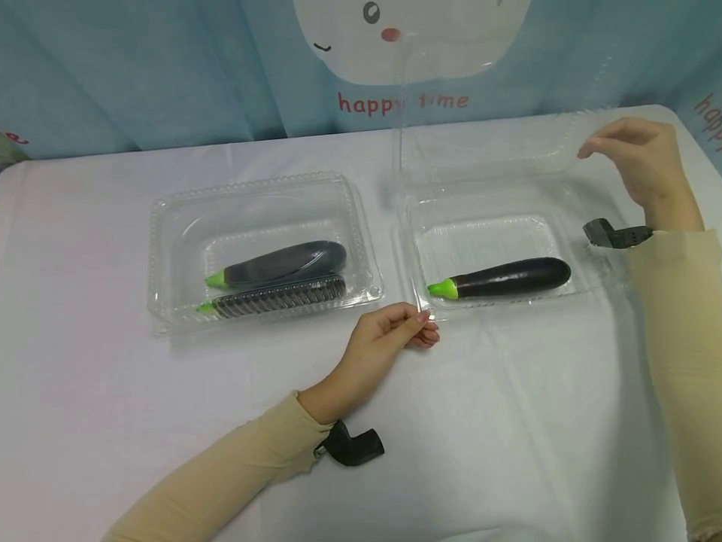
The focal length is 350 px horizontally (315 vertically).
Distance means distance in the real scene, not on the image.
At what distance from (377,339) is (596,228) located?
0.29m

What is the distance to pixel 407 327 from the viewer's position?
0.32 m

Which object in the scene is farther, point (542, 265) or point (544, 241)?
point (544, 241)

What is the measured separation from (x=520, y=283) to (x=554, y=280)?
3.8 centimetres

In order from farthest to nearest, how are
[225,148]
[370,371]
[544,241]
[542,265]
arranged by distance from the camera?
[225,148] → [544,241] → [542,265] → [370,371]

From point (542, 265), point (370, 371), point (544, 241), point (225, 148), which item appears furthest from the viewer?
point (225, 148)

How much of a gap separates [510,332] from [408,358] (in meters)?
0.12

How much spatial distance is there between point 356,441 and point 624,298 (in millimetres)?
354

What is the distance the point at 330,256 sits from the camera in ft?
1.29

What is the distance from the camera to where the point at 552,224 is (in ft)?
1.45

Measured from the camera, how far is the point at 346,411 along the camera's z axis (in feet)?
1.02

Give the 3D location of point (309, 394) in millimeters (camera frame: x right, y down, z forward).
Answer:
(-44, 120, 309)

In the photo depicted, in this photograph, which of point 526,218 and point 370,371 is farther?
point 526,218

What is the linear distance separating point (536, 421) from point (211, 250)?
42.7 cm

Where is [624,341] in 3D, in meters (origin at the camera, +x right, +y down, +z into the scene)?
(0.301, 0.089, 0.378)

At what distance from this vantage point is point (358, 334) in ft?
1.08

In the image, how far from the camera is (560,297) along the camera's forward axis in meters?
0.41

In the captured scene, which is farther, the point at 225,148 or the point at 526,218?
the point at 225,148

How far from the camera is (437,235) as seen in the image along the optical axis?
0.45m

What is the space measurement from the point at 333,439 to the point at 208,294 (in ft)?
0.74

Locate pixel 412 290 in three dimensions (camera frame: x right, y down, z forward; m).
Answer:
(0.062, 0.027, 0.416)

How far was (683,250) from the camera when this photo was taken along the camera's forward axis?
0.31 meters

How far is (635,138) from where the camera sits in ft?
1.18
